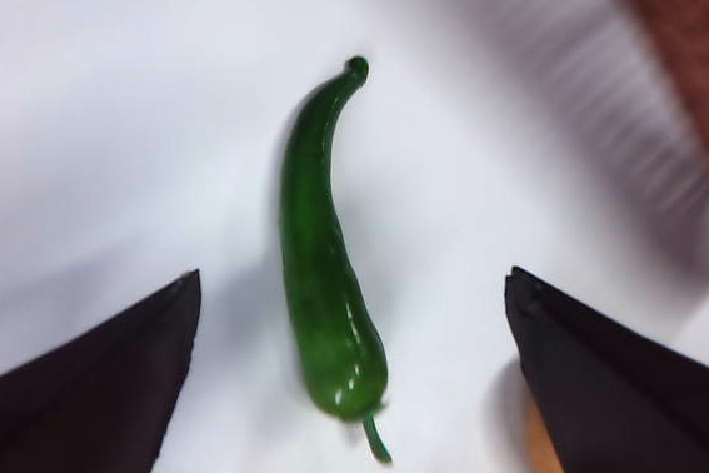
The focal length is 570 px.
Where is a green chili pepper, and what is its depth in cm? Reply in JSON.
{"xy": [320, 274], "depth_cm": 21.9}
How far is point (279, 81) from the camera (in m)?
0.277
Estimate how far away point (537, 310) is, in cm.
11.3
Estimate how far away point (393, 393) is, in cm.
24.3
